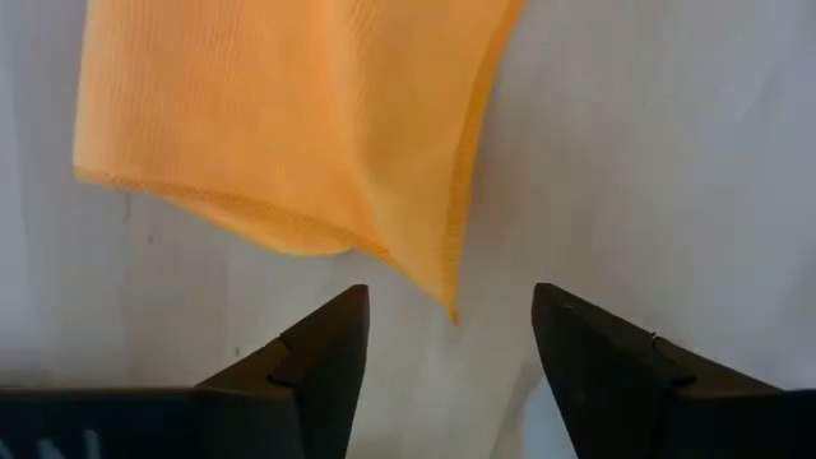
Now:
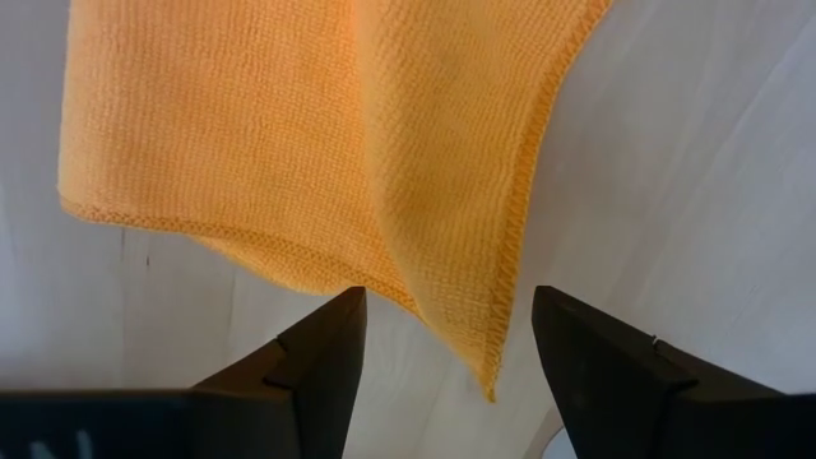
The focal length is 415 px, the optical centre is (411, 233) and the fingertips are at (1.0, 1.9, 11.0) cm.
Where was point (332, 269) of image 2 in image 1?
[316, 229]
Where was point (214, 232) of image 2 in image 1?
[210, 197]
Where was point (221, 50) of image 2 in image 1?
[214, 38]
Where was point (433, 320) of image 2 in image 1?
[403, 253]
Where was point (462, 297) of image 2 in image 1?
[424, 233]
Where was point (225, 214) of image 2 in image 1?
[219, 181]
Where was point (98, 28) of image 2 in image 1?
[112, 20]
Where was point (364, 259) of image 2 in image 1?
[343, 216]
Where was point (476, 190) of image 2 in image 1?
[433, 141]
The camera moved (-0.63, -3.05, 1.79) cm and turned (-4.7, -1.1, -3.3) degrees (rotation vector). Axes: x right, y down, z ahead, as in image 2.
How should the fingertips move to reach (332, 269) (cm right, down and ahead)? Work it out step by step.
In image 1: (316, 229)
Lens distortion: small
Corrected for the turn = (316, 229) rotated by (4.7, 1.1, 3.3) degrees = (325, 190)
Disparity in y = 190 - 269 = -79 px
Pixels from centre = 190 - 233 = -43 px
Depth = (focal length * move down - pixels from centre * move ahead) / disparity = (415 * (-3.05) - (-43) * 1.79) / (-79) = (-1265.75 - (-76.97)) / (-79) = -1188.78 / (-79) = 15.0 cm
Right of the camera = (x - centre x) * depth / focal length = (332 - 411) * 15.0 / 415 = -2.9 cm
Down from the camera = (y - centre y) * depth / focal length = (269 - 233) * 15.0 / 415 = 1.3 cm
From the fingertips = (right, down, depth) - fingertips = (-2.9, 1.3, 15.0) - (1.0, 1.9, 11.0) = (-3.9, -0.6, 4.0) cm
Between the fingers? no
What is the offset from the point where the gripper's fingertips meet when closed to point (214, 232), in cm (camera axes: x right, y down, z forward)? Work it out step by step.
In image 1: (210, 197)
Lens distortion: small
Corrected for the turn = (210, 197) rotated by (4.7, 1.1, 3.3) degrees = (221, 152)
Disparity in y = 152 - 232 = -80 px
Pixels from centre = 152 - 233 = -81 px
Depth = (focal length * move down - pixels from centre * move ahead) / disparity = (415 * (-3.05) - (-81) * 1.79) / (-80) = (-1265.75 - (-144.99)) / (-80) = -1120.76 / (-80) = 14.0 cm
Right of the camera = (x - centre x) * depth / focal length = (214 - 411) * 14.0 / 415 = -6.6 cm
Down from the camera = (y - centre y) * depth / focal length = (232 - 233) * 14.0 / 415 = 0.0 cm
From the fingertips = (right, down, depth) - fingertips = (-6.6, 0.0, 14.0) - (1.0, 1.9, 11.0) = (-7.6, -1.9, 3.0) cm
Between the fingers? no
